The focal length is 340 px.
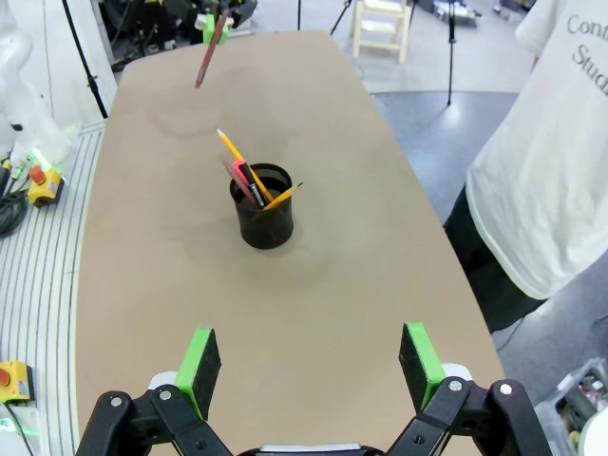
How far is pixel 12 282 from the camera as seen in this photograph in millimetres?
601

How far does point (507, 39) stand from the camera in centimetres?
312.2

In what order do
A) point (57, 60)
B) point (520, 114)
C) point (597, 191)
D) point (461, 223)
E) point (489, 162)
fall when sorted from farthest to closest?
point (57, 60)
point (461, 223)
point (489, 162)
point (520, 114)
point (597, 191)

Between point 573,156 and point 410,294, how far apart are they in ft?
1.128

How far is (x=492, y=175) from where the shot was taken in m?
0.616

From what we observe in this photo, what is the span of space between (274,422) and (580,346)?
5.783 ft

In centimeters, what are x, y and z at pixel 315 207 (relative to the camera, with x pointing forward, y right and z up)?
(55.2, 1.7, 4.9)

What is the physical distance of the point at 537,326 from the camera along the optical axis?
4.550 ft

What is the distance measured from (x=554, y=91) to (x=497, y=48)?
11.498 ft

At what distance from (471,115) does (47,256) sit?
2572 millimetres

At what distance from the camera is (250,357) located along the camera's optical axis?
0.426 meters

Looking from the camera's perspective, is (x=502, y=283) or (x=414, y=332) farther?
(x=502, y=283)

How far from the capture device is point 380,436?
37.3 cm

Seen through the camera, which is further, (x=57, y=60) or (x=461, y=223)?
(x=57, y=60)

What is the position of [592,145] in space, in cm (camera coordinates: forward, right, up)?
(37.5, 43.0, 13.8)

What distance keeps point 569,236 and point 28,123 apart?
120.6 centimetres

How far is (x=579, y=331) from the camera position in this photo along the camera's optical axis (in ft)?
4.451

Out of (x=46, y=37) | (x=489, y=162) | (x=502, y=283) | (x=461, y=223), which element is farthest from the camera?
(x=46, y=37)

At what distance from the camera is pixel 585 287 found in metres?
1.487

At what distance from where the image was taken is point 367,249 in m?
0.514

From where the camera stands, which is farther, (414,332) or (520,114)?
(520,114)

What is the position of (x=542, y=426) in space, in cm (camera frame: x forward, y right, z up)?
(102.1, 97.4, -77.0)

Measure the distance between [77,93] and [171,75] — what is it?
4.109 feet
